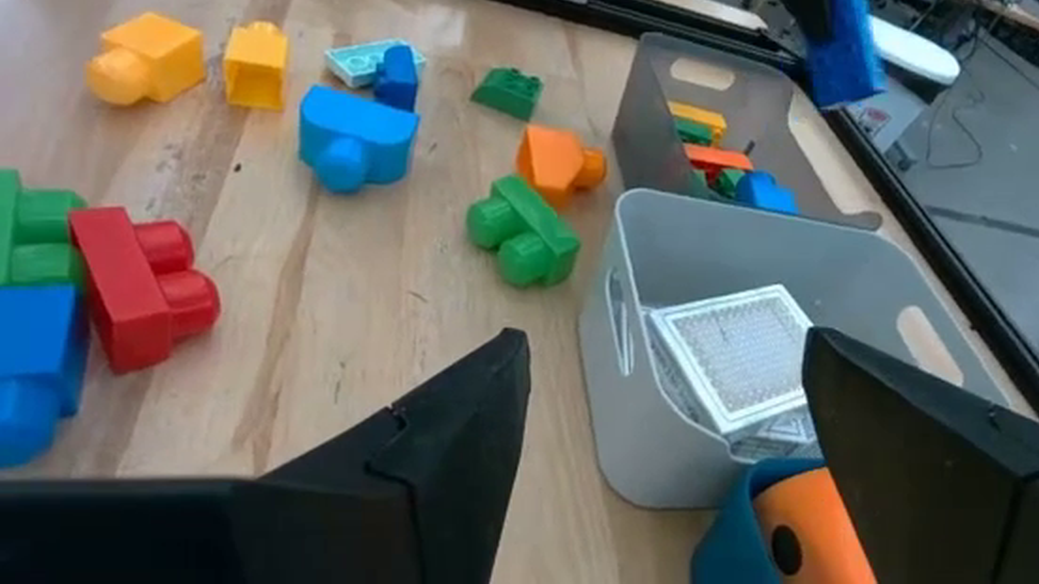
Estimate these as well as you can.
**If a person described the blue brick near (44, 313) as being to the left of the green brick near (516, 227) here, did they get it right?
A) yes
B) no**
A

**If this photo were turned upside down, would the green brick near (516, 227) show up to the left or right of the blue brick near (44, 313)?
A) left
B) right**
A

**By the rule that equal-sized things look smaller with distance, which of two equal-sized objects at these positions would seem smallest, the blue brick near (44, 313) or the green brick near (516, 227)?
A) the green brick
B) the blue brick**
A

